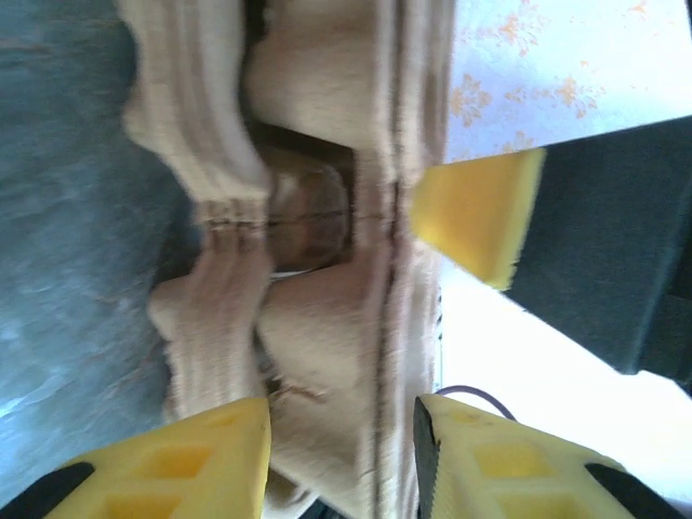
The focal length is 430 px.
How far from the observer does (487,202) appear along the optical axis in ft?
0.327

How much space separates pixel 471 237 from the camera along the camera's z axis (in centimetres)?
10.3

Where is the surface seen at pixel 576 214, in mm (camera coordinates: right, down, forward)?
(52, -10, 92)

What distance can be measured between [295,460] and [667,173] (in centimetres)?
12.0

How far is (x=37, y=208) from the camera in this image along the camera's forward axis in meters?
0.121

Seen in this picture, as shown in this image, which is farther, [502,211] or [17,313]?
[17,313]

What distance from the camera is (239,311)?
12.1 centimetres

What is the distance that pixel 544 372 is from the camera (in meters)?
0.557

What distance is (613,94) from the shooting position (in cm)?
44.7

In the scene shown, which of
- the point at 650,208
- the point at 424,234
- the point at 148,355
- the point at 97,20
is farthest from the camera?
the point at 148,355

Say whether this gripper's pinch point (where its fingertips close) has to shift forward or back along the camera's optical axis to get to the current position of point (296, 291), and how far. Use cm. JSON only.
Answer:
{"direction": "forward", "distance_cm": 2.6}

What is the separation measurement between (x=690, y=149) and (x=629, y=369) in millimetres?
48

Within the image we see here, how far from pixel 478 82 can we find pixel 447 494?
524 millimetres

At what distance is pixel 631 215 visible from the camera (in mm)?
89

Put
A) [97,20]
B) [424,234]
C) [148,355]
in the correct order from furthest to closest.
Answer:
[148,355] → [97,20] → [424,234]

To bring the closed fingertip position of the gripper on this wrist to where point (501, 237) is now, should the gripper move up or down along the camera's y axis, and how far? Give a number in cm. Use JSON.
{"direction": "up", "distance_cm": 4.0}

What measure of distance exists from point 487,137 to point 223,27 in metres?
0.468

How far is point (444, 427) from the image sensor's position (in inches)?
2.94

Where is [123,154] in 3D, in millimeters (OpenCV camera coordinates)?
(-75, -37, 145)

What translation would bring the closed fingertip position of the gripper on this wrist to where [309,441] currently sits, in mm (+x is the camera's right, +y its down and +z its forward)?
(-10, 19, 32)

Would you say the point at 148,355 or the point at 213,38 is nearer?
the point at 213,38

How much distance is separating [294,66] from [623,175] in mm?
79

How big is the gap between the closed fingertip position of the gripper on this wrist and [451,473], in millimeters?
34

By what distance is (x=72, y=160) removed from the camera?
13.0cm

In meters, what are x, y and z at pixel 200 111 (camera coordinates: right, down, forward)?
(-0.036, -0.039, 0.110)

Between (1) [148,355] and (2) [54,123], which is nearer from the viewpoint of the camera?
(2) [54,123]

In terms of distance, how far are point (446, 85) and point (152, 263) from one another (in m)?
0.133
